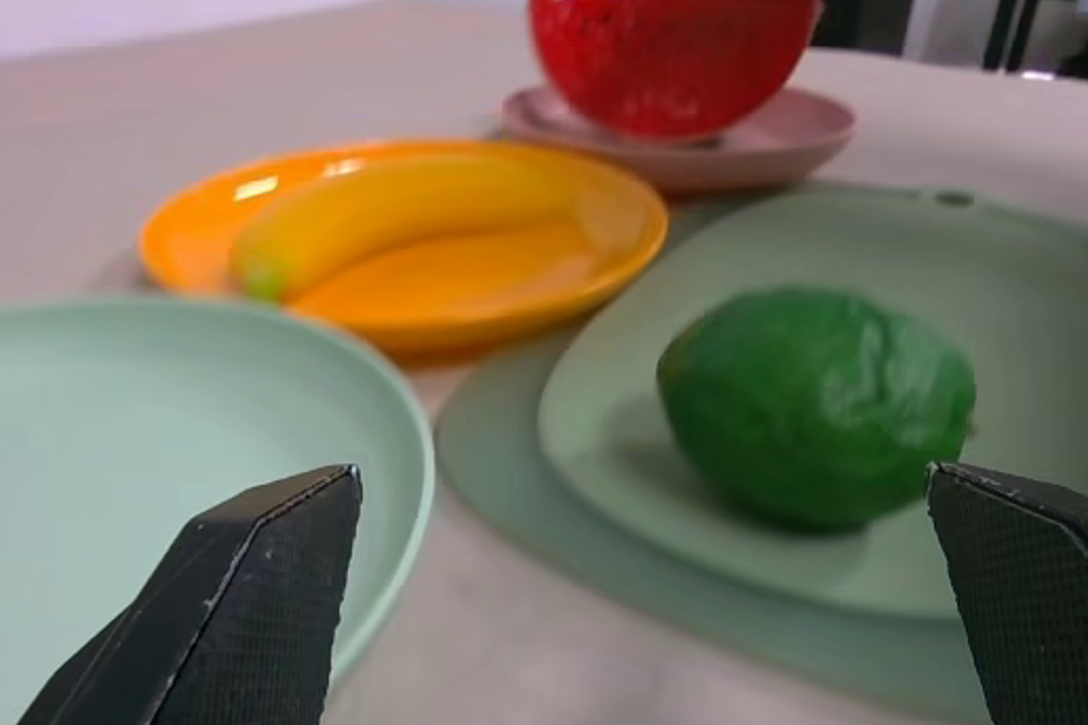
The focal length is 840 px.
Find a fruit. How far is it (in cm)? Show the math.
Location: (814, 401)
Endpoints: (767, 517), (852, 295)
Apparent size = sqrt((852 - 767)**2 + (517 - 295)**2) = 238 px
Real size ~ 5.1 cm
Distance = focal length * real size / apparent size = 840 * 5.1 / 238 = 18.0 cm
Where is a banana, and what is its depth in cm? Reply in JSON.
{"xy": [355, 216], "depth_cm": 33.5}
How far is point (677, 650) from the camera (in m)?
0.164
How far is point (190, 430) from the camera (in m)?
0.216
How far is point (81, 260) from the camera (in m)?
0.313
